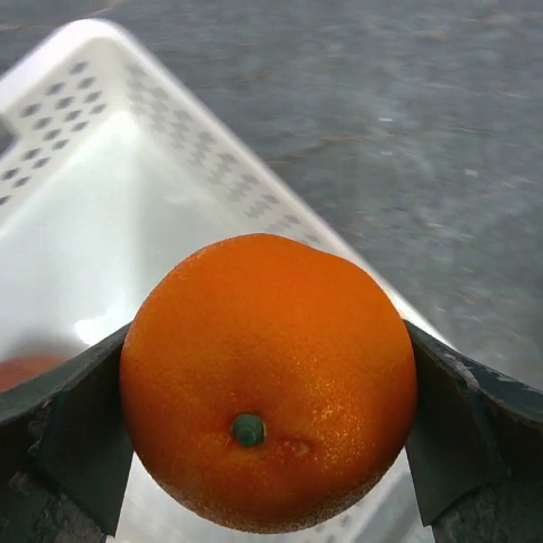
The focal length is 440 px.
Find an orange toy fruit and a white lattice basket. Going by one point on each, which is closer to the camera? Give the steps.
Orange toy fruit: pixel (267, 379), depth: about 9.0 cm
White lattice basket: pixel (77, 126), depth: about 24.4 cm
Compare the depths: 9.0 < 24.4
Closer to the camera: orange toy fruit
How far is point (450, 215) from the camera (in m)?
0.331
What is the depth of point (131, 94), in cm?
24.0
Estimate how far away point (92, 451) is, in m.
0.099
